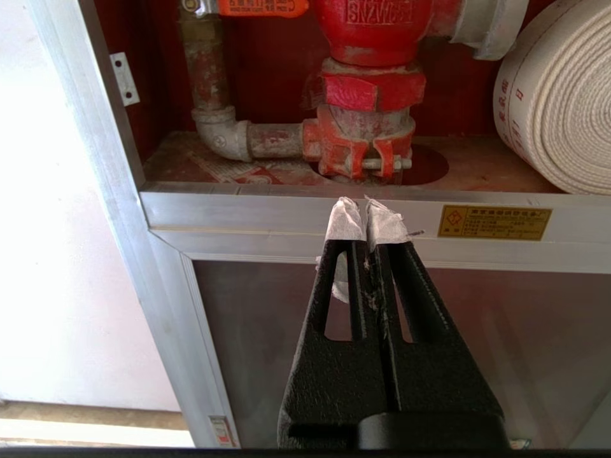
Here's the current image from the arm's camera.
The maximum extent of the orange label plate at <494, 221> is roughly 9.4 cm.
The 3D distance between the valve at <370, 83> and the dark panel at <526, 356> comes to 35.7 cm.
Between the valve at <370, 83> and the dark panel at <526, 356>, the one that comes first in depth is the valve.
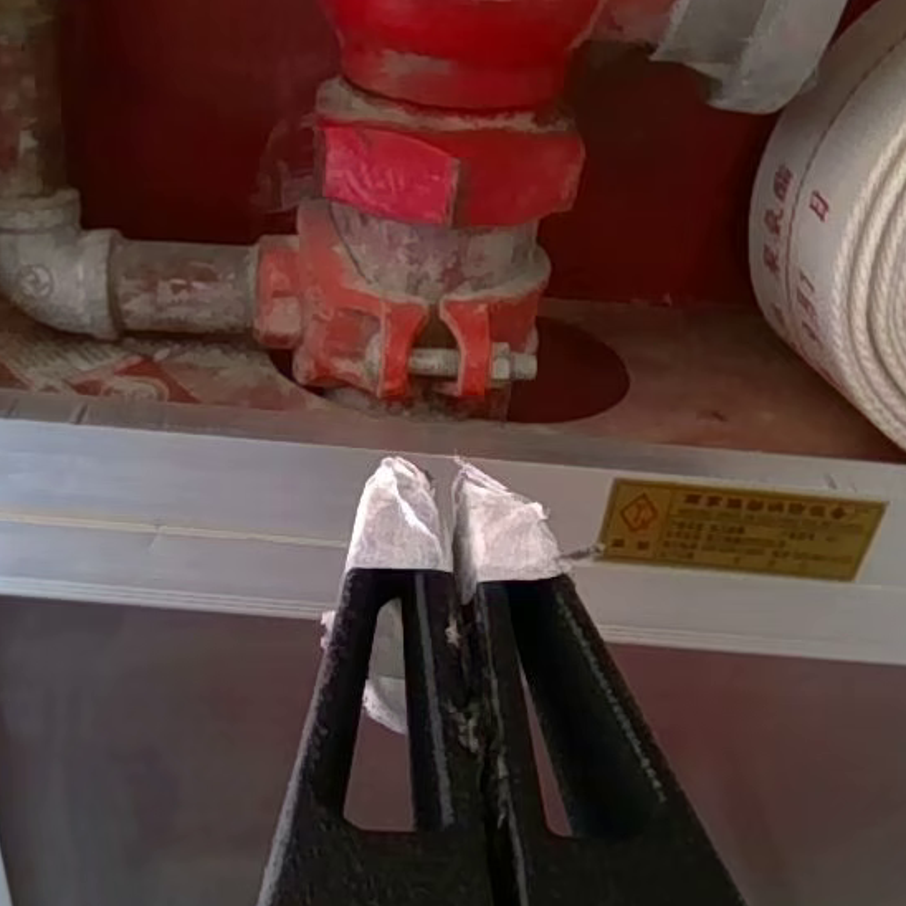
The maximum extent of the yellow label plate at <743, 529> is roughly 9.5 cm.
